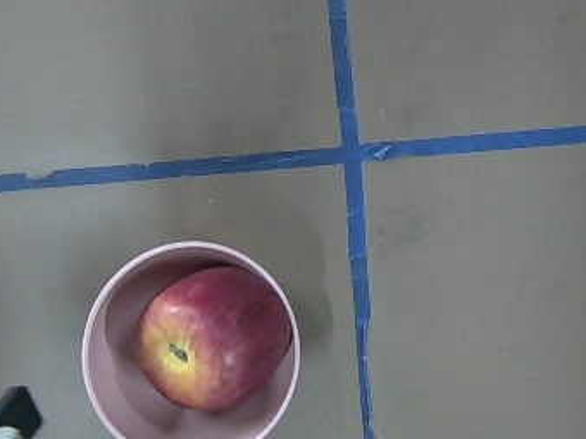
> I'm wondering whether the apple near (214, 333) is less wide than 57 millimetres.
No
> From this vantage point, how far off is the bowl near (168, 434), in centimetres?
Approximately 47.0 centimetres
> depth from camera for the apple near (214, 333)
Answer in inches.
Approximately 16.8 inches
